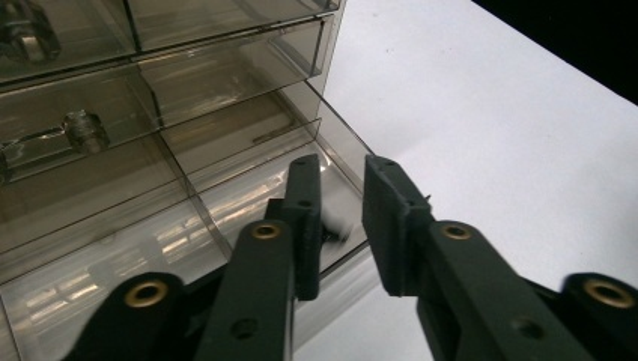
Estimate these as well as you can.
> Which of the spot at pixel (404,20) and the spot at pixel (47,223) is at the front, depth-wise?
the spot at pixel (47,223)
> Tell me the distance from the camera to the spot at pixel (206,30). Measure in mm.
106 millimeters
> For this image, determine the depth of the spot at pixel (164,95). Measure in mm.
113 millimeters
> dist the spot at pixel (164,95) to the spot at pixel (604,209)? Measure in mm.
251 millimeters
